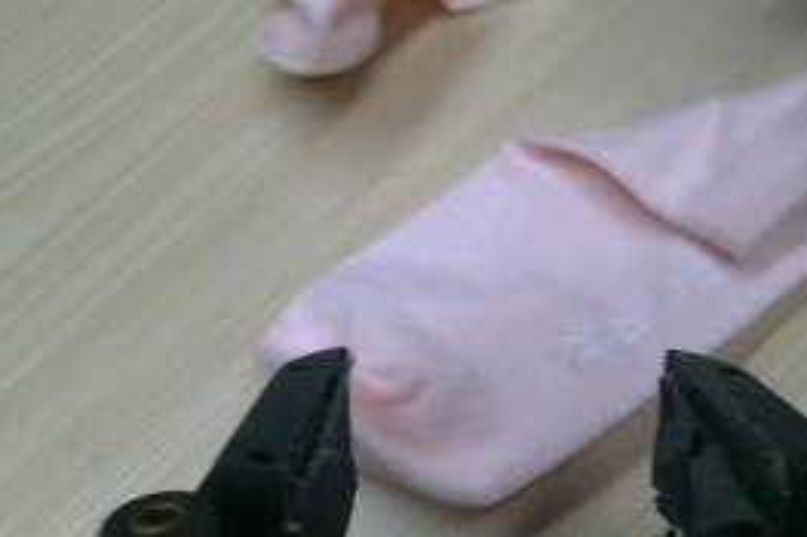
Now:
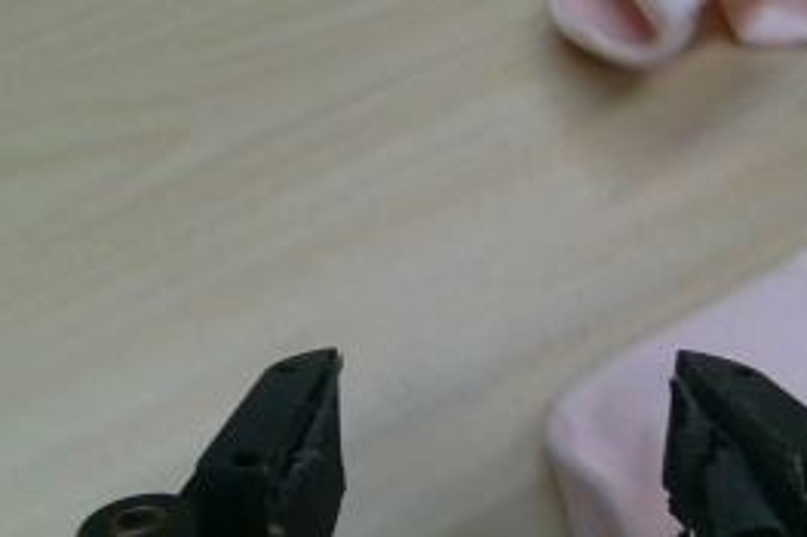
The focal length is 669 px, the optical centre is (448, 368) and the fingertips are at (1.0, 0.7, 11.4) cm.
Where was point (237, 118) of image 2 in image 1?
[8, 239]
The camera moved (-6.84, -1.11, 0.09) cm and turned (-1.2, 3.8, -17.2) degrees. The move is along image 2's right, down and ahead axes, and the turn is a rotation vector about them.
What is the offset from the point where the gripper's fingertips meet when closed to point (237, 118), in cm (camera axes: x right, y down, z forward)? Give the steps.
Match in image 1: (8, 239)
Lens distortion: small
Corrected for the turn = (8, 239) rotated by (1.2, -3.8, 17.2) degrees = (3, 80)
Shift in x = 3 - 237 = -234 px
Pixels from centre = 3 - 448 = -445 px
Depth = (focal length * move right - pixels from centre * move ahead) / shift = (669 * (-6.84) - (-445) * 0.09) / (-234) = (-4575.96 - (-40.05)) / (-234) = -4535.91 / (-234) = 19.4 cm
Right of the camera = (x - centre x) * depth / focal length = (237 - 448) * 19.4 / 669 = -6.1 cm
Down from the camera = (y - centre y) * depth / focal length = (118 - 368) * 19.4 / 669 = -7.2 cm
Offset = (right, down, depth) - fingertips = (-6.1, -7.2, 19.4) - (1.0, 0.7, 11.4) = (-7.1, -7.9, 8.0) cm
Between the fingers? no
